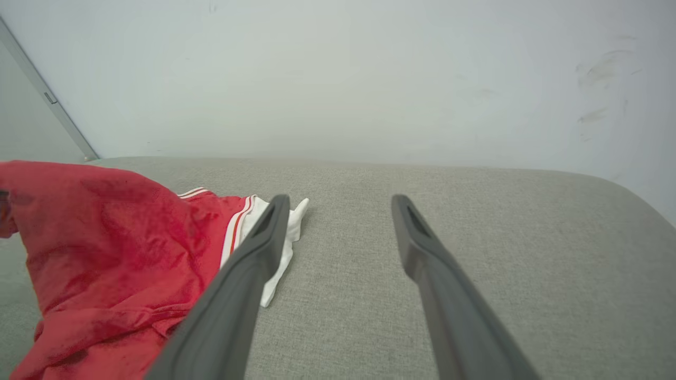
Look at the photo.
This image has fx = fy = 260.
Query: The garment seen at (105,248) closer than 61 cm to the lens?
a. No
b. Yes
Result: b
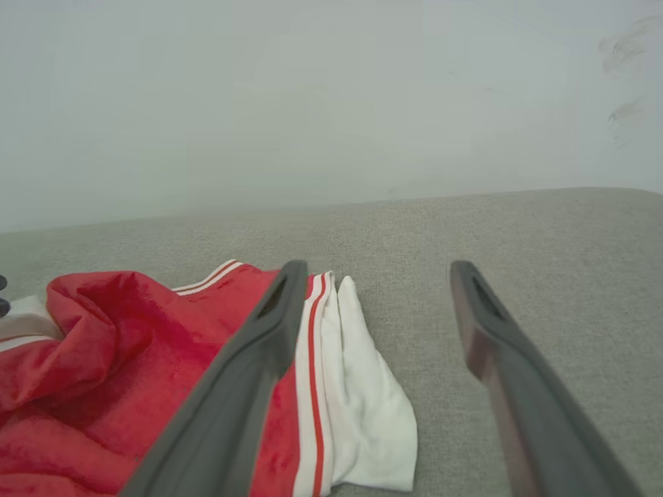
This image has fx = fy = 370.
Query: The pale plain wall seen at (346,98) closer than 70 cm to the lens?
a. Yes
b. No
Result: a
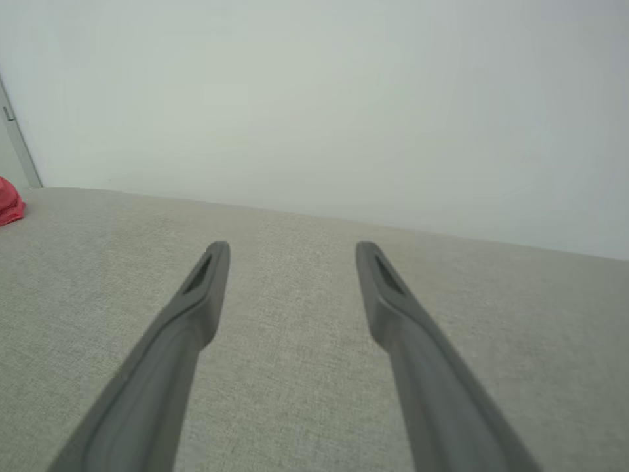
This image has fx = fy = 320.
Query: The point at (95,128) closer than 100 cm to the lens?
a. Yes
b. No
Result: a
